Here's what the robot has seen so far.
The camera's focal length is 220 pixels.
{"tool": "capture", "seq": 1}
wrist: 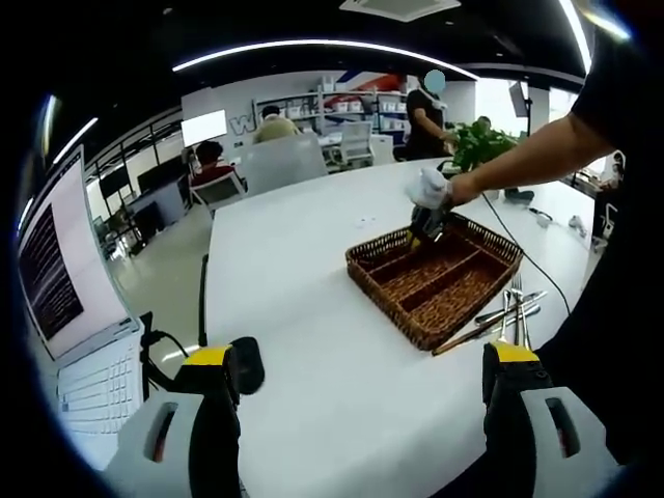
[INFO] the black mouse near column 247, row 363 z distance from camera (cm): 27.7
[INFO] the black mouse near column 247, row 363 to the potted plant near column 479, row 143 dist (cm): 99.2
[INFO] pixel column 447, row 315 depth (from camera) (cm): 34.3
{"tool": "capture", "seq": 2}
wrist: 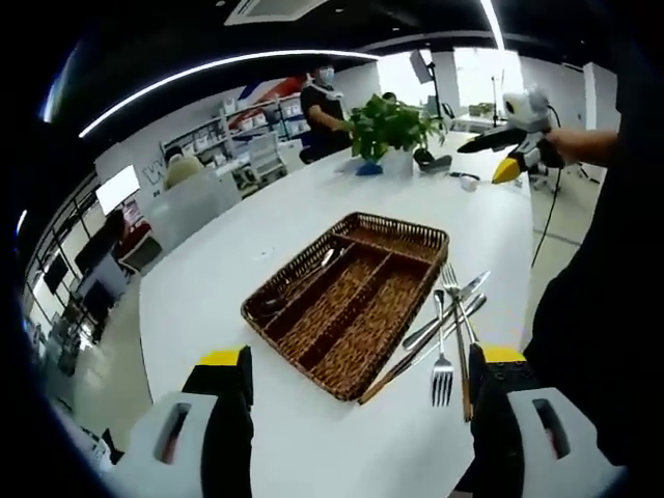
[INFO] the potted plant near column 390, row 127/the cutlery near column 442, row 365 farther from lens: potted plant
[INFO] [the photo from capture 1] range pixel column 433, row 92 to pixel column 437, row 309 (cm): 178.1
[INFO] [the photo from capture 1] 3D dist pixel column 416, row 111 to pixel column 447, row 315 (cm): 159.8
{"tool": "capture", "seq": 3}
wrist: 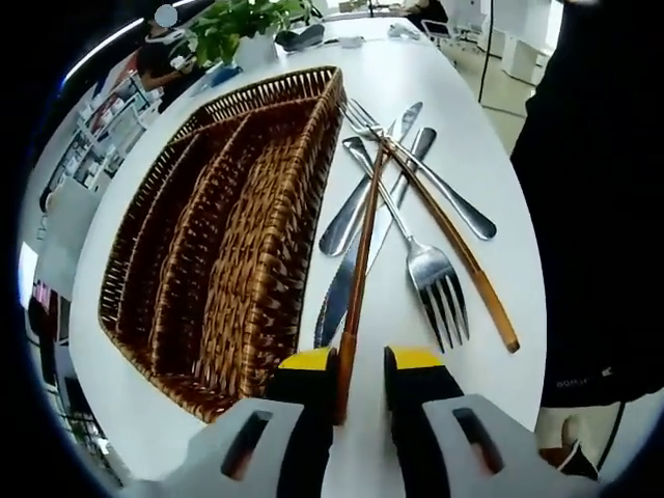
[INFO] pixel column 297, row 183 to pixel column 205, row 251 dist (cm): 9.6
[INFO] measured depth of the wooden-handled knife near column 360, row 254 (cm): 14.5
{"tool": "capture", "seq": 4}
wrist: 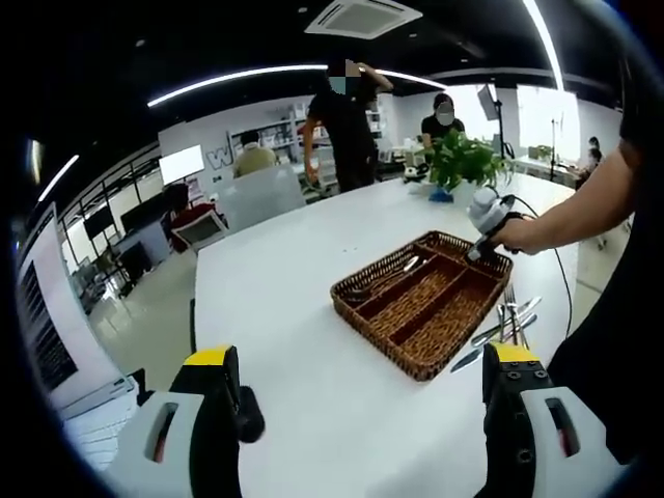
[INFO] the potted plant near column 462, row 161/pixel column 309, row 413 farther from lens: potted plant near column 462, row 161
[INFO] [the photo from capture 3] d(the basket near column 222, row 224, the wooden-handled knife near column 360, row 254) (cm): 12.1
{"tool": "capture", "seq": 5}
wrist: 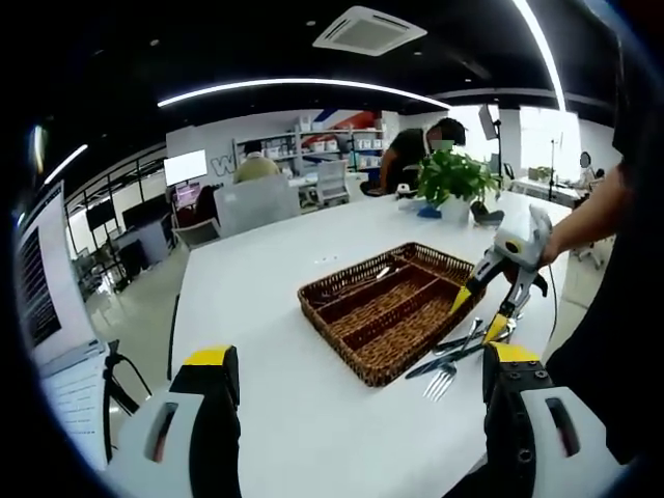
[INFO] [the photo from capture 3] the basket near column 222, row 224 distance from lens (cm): 16.4
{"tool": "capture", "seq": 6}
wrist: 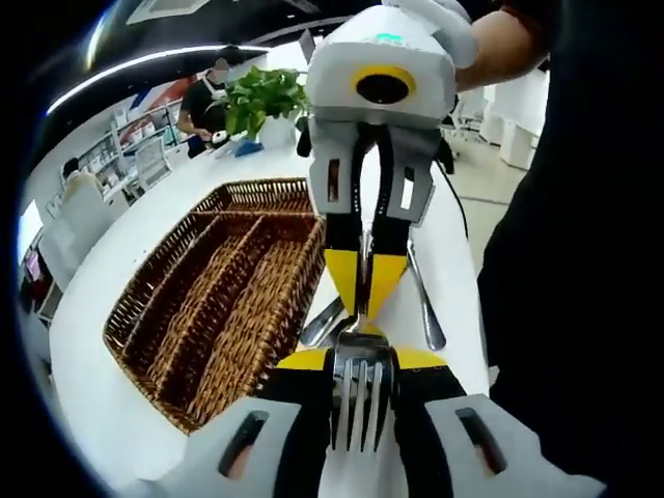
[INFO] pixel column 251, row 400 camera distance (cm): 6.0
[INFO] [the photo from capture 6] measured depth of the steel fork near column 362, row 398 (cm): 8.2
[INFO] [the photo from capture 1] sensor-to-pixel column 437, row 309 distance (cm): 35.7
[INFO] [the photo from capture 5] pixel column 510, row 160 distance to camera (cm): 379.4
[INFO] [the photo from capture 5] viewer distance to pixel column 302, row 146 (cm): 485.4
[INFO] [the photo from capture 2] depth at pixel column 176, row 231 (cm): 83.3
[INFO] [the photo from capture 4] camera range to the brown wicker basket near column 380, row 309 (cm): 41.6
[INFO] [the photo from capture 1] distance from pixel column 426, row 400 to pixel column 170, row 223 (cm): 477.6
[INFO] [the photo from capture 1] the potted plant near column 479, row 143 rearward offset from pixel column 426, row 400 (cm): 44.7
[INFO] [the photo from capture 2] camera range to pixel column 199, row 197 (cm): 90.0
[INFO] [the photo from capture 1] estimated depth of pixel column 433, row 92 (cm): 131.8
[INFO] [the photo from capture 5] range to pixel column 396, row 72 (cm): 338.7
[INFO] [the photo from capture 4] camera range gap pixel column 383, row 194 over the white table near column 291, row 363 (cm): 80.9
